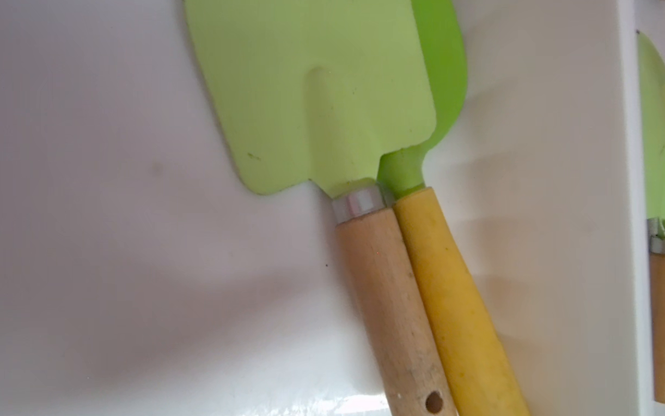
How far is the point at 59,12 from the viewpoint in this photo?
0.113m

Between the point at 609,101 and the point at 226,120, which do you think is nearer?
the point at 609,101

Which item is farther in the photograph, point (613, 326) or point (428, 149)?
point (428, 149)

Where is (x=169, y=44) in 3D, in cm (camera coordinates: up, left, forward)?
(4.6, 4.9, 12.1)

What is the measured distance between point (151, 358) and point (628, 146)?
5.97 inches

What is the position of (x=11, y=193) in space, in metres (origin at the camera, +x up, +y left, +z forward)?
(0.003, 0.088, 0.109)

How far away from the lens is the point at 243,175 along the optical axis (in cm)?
12.5

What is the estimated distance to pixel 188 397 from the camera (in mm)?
122

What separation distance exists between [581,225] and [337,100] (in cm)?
8.7

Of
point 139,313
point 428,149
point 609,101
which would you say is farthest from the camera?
point 428,149

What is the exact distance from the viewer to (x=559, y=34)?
0.106 metres

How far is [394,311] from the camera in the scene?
119 mm

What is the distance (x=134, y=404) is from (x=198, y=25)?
0.370ft

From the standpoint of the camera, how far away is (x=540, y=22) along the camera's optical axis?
0.363 feet

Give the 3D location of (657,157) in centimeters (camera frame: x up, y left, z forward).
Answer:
(2.4, -17.1, 18.0)

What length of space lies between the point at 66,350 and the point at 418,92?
135 mm

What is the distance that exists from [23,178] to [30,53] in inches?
1.26

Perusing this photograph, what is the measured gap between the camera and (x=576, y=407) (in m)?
0.111

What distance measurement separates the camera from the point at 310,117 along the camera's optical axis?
12.9 centimetres

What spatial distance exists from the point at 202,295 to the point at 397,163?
7.9 cm

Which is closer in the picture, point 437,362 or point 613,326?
point 613,326

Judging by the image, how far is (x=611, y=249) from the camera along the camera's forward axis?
98 mm

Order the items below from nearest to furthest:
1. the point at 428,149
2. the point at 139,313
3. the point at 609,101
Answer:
the point at 609,101 < the point at 139,313 < the point at 428,149
